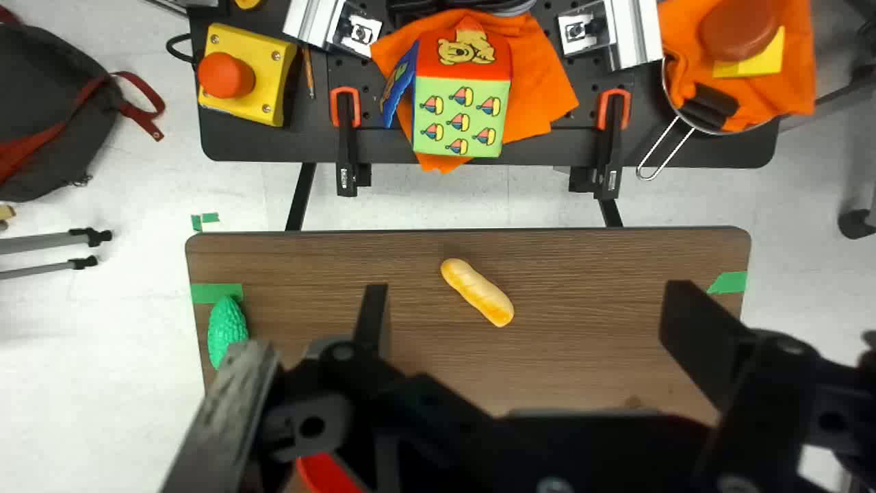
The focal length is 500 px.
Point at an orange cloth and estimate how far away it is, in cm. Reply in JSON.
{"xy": [540, 109], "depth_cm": 49.9}
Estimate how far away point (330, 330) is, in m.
0.59
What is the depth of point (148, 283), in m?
1.34
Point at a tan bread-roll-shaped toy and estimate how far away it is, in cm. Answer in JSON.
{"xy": [476, 292], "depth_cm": 53.9}
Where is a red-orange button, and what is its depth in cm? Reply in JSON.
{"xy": [226, 75], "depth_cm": 44.1}
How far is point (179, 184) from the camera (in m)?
1.26
